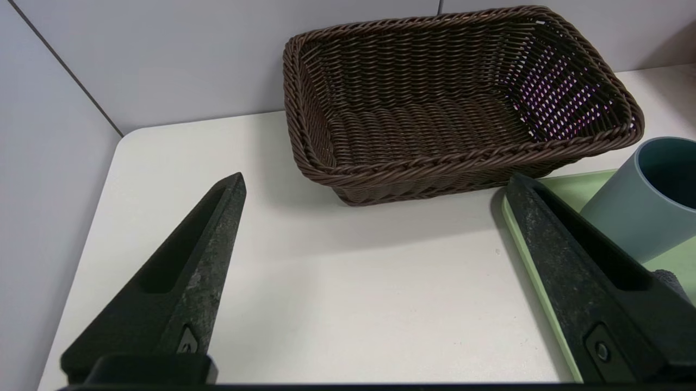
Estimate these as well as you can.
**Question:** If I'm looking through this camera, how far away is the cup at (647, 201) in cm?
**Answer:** About 24.8 cm.

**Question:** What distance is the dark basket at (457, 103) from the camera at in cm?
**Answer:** About 43.5 cm.

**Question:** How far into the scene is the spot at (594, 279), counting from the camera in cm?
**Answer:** About 7.7 cm.

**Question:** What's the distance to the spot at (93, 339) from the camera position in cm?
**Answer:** About 6.3 cm.

